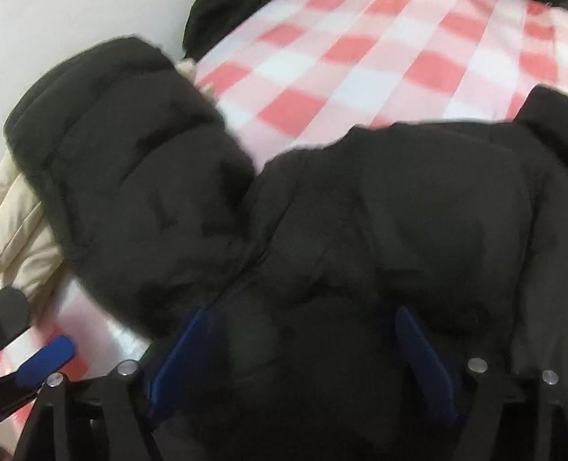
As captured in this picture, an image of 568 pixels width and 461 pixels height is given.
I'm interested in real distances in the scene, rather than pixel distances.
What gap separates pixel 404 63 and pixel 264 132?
0.567 ft

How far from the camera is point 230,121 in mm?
293

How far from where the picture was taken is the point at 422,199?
0.418 feet

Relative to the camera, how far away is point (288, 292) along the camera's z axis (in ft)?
0.479

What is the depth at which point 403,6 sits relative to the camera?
10.43 inches

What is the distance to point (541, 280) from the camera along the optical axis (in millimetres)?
91

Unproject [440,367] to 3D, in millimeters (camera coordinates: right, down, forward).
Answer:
(48, 43, 70)

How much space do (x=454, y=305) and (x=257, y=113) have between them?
0.266 meters

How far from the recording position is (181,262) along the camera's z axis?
6.30 inches

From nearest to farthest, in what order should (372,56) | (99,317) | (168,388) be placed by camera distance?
(168,388) < (99,317) < (372,56)

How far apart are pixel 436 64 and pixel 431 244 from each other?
237 mm

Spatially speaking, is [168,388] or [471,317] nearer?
[168,388]

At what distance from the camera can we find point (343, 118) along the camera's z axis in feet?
0.829

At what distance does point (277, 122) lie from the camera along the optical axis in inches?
10.95

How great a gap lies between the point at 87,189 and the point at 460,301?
0.837 ft

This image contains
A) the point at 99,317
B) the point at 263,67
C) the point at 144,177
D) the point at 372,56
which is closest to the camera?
the point at 144,177

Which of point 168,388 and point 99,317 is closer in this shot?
point 168,388

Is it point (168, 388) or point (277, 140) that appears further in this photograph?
point (277, 140)

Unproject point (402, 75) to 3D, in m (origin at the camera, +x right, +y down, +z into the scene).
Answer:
(0.121, -0.164, 0.243)

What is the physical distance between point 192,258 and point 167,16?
2.054ft

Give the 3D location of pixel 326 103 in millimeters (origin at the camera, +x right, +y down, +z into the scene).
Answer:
(42, -130, 265)

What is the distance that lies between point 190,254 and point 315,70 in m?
0.252

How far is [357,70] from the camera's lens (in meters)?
0.265
